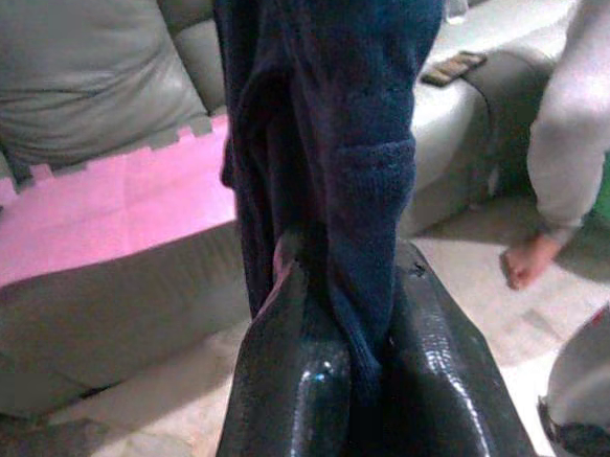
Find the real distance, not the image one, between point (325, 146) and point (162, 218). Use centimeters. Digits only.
77.9
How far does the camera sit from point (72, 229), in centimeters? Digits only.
79.0
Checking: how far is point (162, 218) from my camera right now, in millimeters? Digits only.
793
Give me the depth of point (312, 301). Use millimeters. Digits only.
62
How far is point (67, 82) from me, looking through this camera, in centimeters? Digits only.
101.1
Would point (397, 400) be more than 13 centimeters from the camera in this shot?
no
